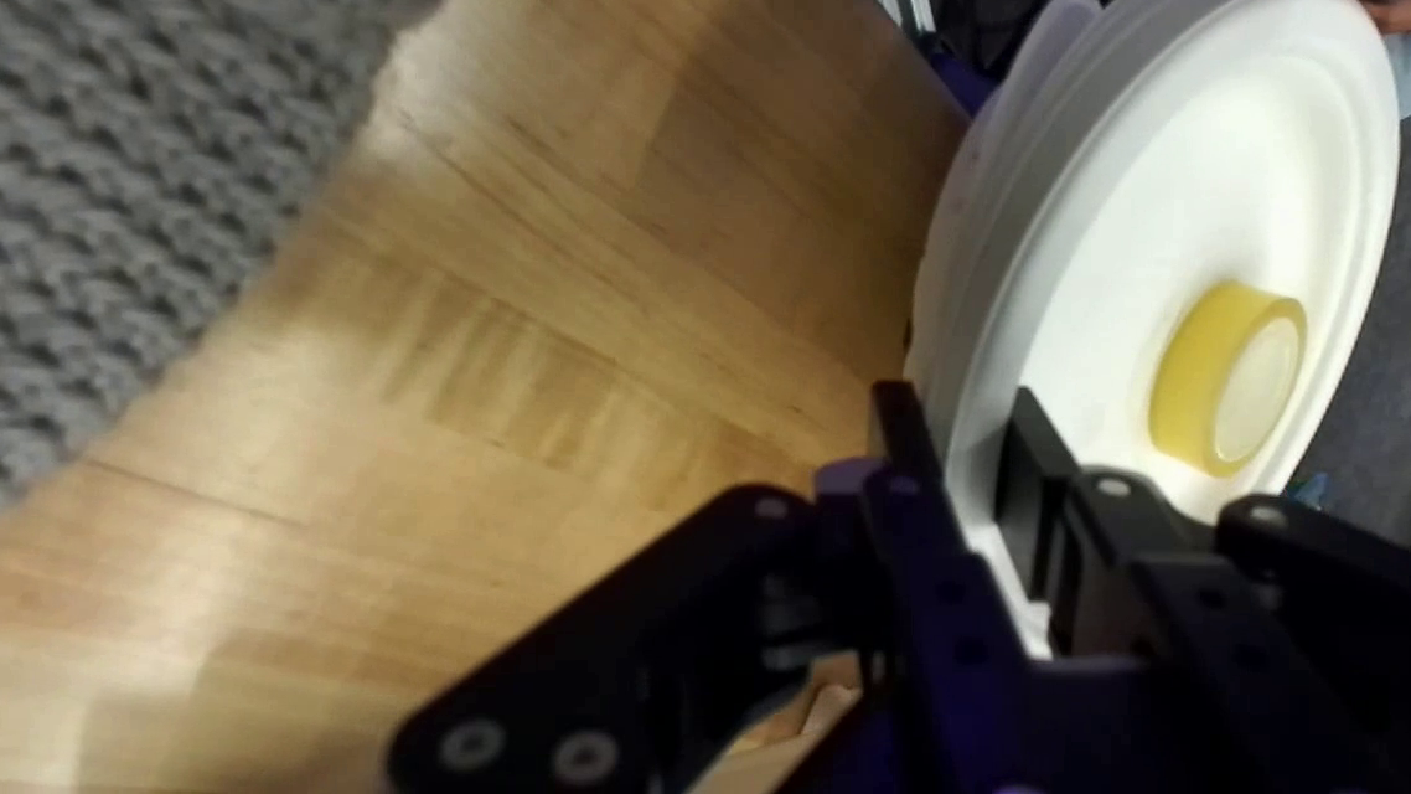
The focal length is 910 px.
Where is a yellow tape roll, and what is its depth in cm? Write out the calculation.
Position in the image: (1223, 380)
Endpoints: (1184, 462), (1266, 292)
Size in pixels = √((1266 − 1184)² + (462 − 292)²) = 189 px
Physical size ≈ 4.4 cm
Depth = focal length × physical size ÷ size in pixels = 910 × 4.4 ÷ 189 = 21.2 cm
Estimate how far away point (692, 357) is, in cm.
20.4
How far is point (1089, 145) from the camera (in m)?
0.14
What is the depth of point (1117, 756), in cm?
8.2
